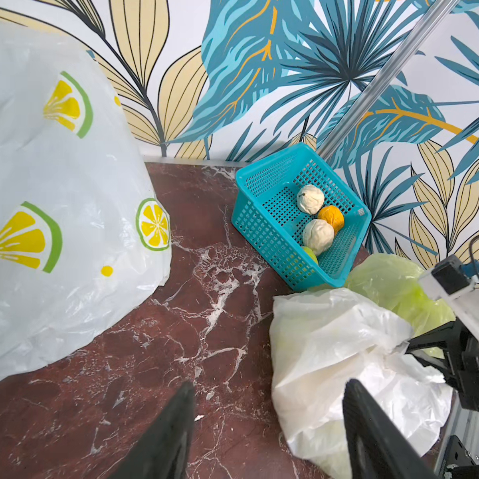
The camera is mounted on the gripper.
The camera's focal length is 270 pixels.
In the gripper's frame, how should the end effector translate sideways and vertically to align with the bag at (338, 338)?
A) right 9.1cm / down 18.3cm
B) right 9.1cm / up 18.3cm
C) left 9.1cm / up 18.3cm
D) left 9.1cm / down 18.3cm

A)

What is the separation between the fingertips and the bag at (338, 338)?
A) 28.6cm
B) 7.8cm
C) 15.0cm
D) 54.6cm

A)

